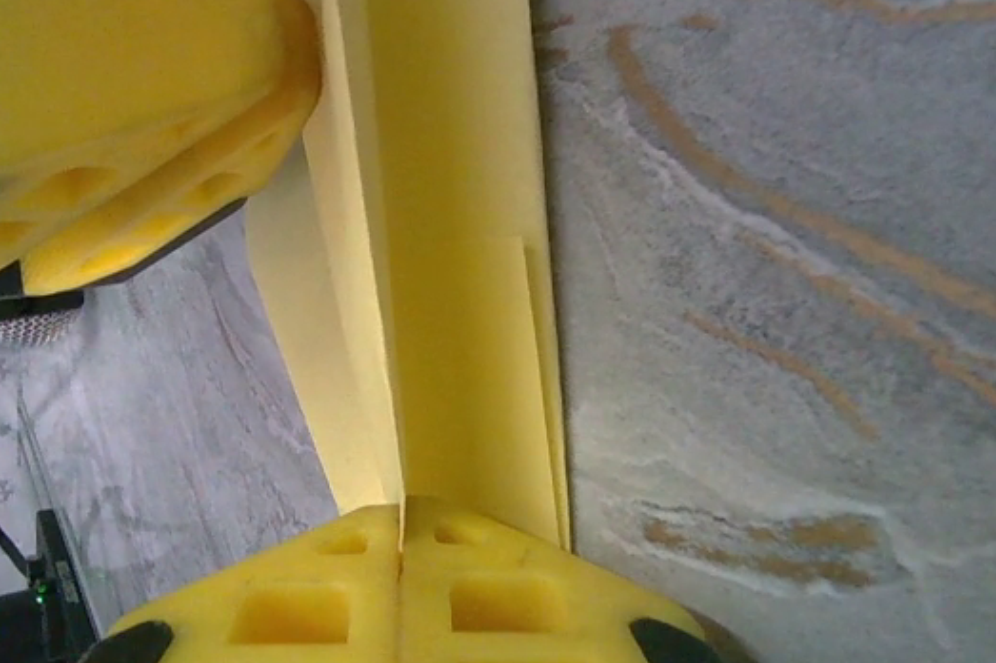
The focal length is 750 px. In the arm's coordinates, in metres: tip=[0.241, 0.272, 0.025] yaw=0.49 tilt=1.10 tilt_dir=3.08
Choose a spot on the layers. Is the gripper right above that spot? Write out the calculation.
Layers: pixel (438, 180)
Spot straight below the gripper: (474, 523)
Offset right in the picture ~ 0.006 m (measured in the arm's xy plane; from this camera angle, the point appears left of the landing spot)
Offset up in the picture ~ 0.045 m
Picture right, in the arm's axes = (cos(yaw), sin(yaw)) = (cos(0.49), sin(0.49)) = (0.882, 0.471)
Picture up, in the arm's axes = (-sin(yaw), cos(yaw)) = (-0.471, 0.882)
Move = offset right * picture right + offset up * picture up = 0.006 * (0.882, 0.471) + 0.045 * (-0.471, 0.882) = (-0.016, 0.043) m
Target = tip + move = (0.241, 0.272) + (-0.016, 0.043) = (0.225, 0.315) m
Length of the move = sqrt((-0.016)**2 + 0.043**2) = 0.046 m
Lined up (within 0.02 m)? 0.046 >= 0.02, so no
